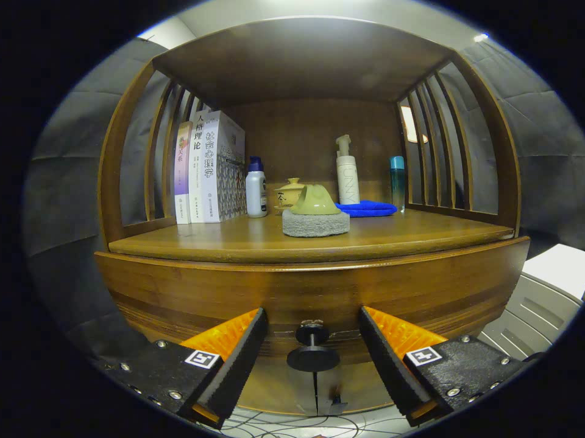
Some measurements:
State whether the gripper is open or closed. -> The gripper is open.
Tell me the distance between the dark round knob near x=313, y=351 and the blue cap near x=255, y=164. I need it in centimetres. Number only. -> 36.9
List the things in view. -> Books, bottles, lidded pot, green object, grey block, blue cloth, wooden shelf, gripper.
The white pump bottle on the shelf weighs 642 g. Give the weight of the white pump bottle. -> The white pump bottle weighs 642 g.
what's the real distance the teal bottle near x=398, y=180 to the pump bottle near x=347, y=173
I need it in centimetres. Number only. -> 11.7
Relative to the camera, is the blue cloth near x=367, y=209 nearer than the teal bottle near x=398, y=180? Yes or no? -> Yes.
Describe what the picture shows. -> A fisheye view shows a two-jawed gripper in front of a wooden shelf holding upright books, several bottles, a small lidded pot, a blue cloth and a green object on a grey block.
